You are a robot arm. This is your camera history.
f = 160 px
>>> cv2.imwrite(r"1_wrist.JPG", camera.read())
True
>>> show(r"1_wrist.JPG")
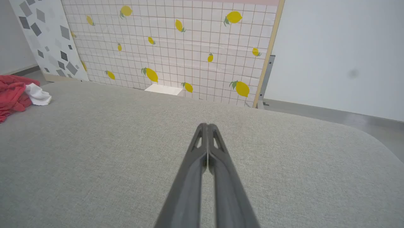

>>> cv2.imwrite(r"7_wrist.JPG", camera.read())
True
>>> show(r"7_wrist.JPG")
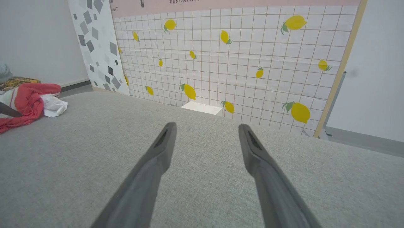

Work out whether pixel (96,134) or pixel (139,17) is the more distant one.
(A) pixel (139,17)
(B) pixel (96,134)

A

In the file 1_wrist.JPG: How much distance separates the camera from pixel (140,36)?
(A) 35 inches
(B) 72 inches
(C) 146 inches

A

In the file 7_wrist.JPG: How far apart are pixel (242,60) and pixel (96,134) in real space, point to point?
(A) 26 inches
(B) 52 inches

A

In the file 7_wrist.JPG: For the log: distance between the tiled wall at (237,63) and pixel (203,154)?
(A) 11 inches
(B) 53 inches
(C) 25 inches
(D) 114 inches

C

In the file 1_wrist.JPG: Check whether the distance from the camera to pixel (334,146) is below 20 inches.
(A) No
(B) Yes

B

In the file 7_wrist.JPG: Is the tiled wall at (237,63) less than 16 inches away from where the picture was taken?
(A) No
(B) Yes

A

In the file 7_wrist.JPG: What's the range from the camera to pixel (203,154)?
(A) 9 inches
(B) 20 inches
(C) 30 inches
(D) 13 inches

A

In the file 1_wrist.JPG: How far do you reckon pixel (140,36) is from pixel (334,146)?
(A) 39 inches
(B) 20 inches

A

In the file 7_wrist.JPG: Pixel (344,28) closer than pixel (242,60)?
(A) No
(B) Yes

B

